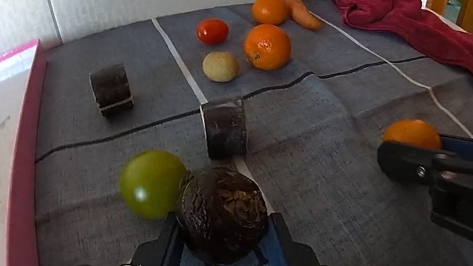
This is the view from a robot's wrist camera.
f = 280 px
Question: The dark wrinkled round fruit at [221, 202] doesn't move, so does the carrot have to travel farther from the camera or closer to the camera to get to it?
Answer: closer

Question: Relative to where the small tan fruit at [220, 65] is, is the carrot farther from the lens or closer to it?
Answer: farther

Question: So in this shot, is the green fruit at [152, 184] right or left of the pink-rimmed tray at [23, 148]?
Answer: right

Question: The small tan fruit at [220, 65] stays where it is. Does the pink-rimmed tray at [23, 148] need to be moved left or right to reach it?
Answer: right

Question: On the image's horizontal axis, does the tomato at [212, 31] fall left or right of the pink-rimmed tray at [23, 148]?
Answer: right

Question: With the dark wrinkled round fruit at [221, 202] as the goal, is the required motion of the pink-rimmed tray at [23, 148] to the left or to the right in the image?
Answer: right

Question: Which direction, right or left, would a robot push the tomato at [212, 31] to get it to the carrot?
Answer: right

